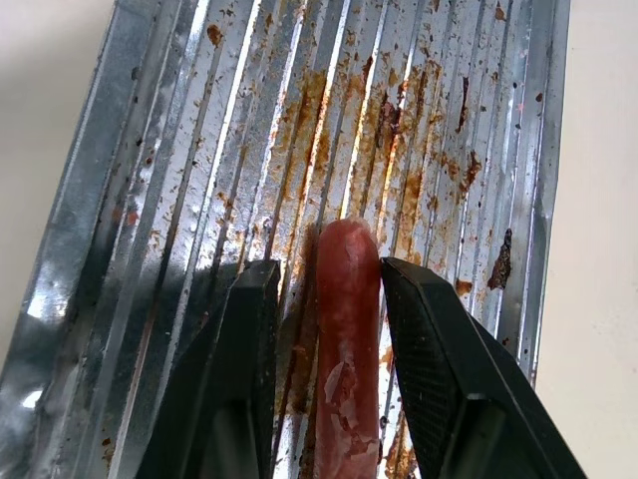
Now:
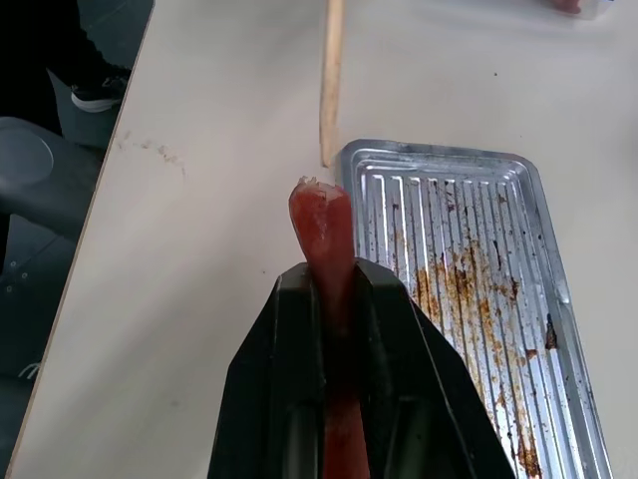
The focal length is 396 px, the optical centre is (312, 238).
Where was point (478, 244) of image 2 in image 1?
[437, 72]
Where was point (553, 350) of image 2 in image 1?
[498, 292]
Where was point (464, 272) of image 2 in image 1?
[397, 112]
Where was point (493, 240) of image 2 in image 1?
[464, 78]
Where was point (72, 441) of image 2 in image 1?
out of view
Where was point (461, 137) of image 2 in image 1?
out of view
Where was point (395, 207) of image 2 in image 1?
out of view
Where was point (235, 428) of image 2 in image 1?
on the gripper
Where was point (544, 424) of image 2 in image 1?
hidden
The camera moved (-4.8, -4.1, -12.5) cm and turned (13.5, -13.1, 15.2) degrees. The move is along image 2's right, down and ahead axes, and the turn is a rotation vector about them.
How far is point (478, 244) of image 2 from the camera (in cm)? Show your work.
In image 1: (437, 72)
Lens distortion: small
With the camera's turn undone = (437, 72) rotated by (-13.5, 13.1, -15.2) degrees = (492, 125)
Disparity in y = 125 - 244 = -119 px
Pixels from centre = 125 - 238 = -113 px
Depth = (focal length * move down - pixels from centre * move ahead) / disparity = (396 * (-4.1) - (-113) * (-12.5)) / (-119) = (-1623.6 - 1412.5) / (-119) = -3036.1 / (-119) = 25.5 cm
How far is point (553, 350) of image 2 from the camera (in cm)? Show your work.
In image 1: (498, 292)
Lens distortion: small
With the camera's turn undone = (498, 292) rotated by (-13.5, 13.1, -15.2) degrees = (662, 331)
Disparity in x = 662 - 553 = 109 px
Pixels from centre = 662 - 312 = 350 px
Depth = (focal length * move right - pixels from centre * move ahead) / disparity = (396 * (-4.8) - 350 * (-12.5)) / 109 = (-1900.8 - (-4375)) / 109 = 2474.2 / 109 = 22.7 cm
